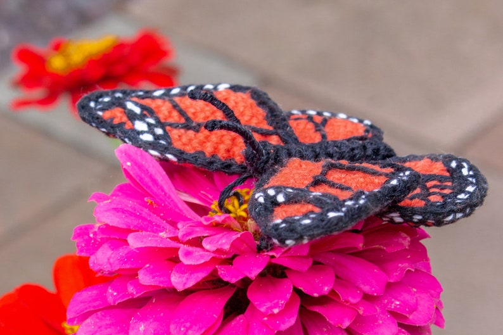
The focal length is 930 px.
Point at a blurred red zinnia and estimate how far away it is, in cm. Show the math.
Pixel: (91, 68)
Edge pixels: (14, 79), (173, 55)
Size in pixels = √((173 − 14)² + (79 − 55)²) = 161 px
Physical size ≈ 6.7 cm
Distance = focal length × physical size / size in pixels = 930 × 6.7 / 161 = 38.7 cm
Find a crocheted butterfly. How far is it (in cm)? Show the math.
Pixel: (290, 159)
Edge pixels: (81, 102), (480, 204)
Size in pixels = √((480 − 81)² + (204 − 102)²) = 412 px
Physical size ≈ 8.6 cm
Distance = focal length × physical size / size in pixels = 930 × 8.6 / 412 = 19.4 cm
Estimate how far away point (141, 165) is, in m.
0.20
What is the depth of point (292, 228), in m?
0.17
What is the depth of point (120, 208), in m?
0.19
